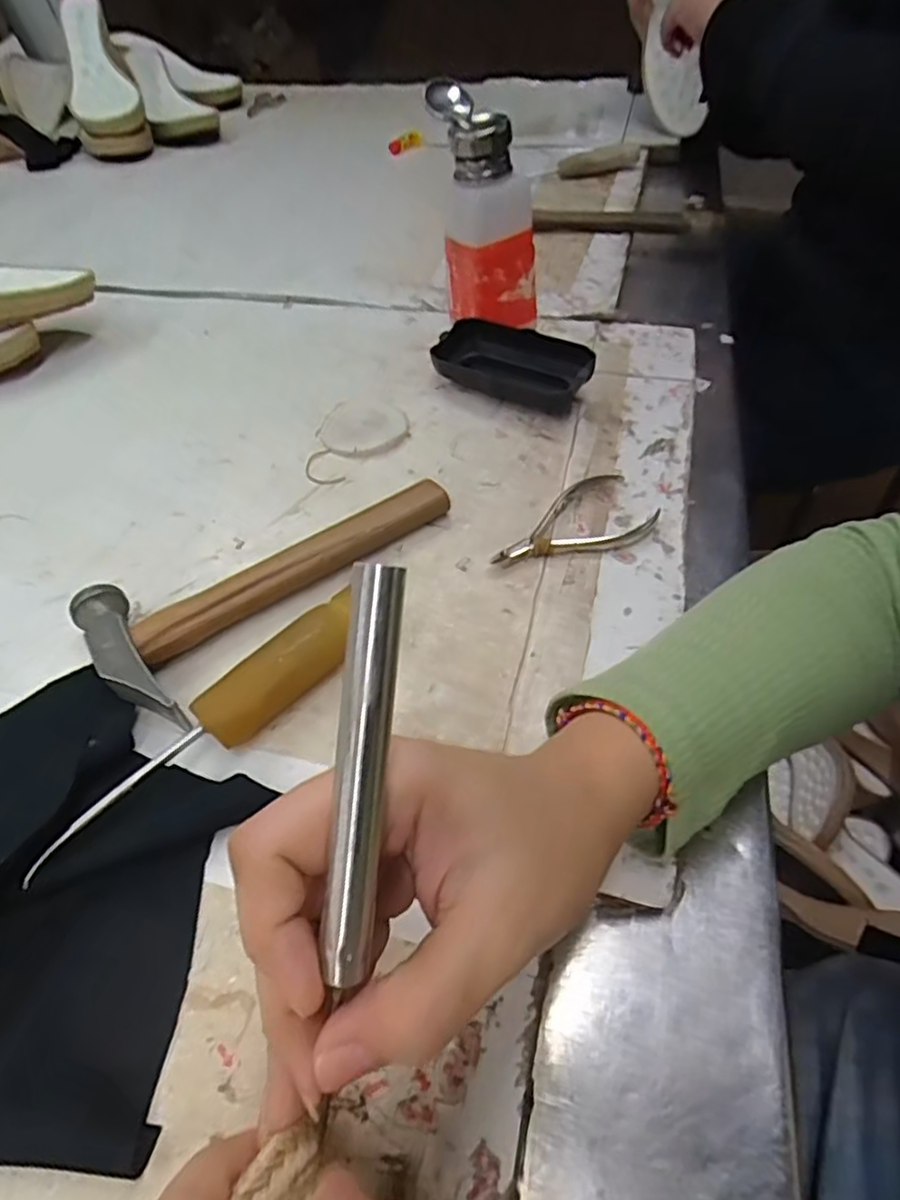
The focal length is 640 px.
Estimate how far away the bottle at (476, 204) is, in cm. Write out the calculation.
Endpoints: (464, 90), (491, 322)
True size ≈ 16.6 cm
Size in the image = sqrt((491 - 464)^2 + (322 - 90)^2) = 234 px
Depth = focal length * true size / size in the image = 640 * 16.6 / 234 = 45.4 cm
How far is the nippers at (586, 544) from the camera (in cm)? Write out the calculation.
Endpoints: (493, 555), (651, 531)
True size ≈ 8.9 cm
Size in the image = sqrt((651 - 493)^2 + (555 - 531)^2) = 160 px
Depth = focal length * true size / size in the image = 640 * 8.9 / 160 = 35.6 cm
